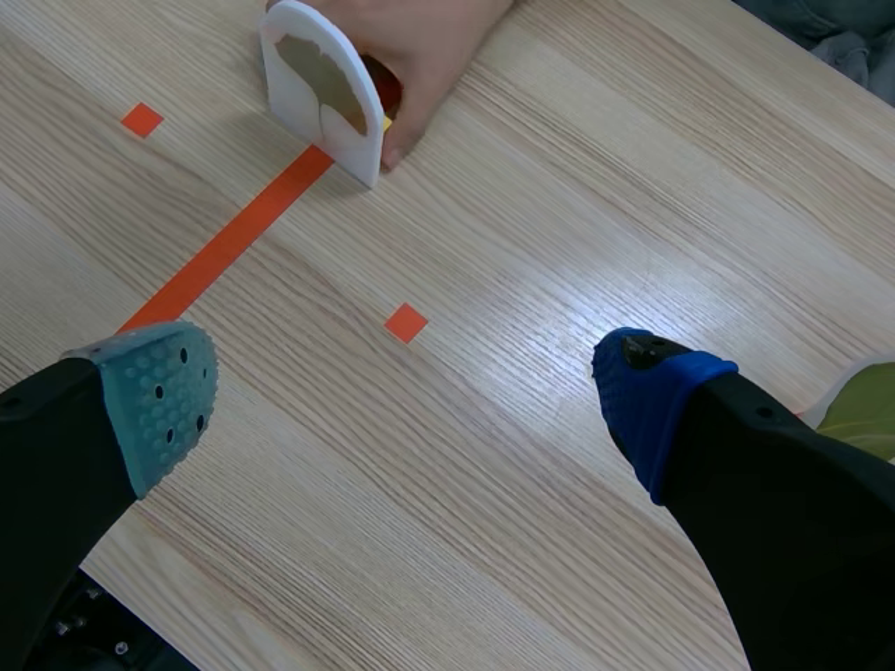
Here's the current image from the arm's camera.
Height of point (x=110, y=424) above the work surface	22.8 centimetres
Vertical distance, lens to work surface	32.6 centimetres
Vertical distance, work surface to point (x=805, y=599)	25.7 centimetres
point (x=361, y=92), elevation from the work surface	7.8 centimetres
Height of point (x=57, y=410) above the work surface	23.9 centimetres
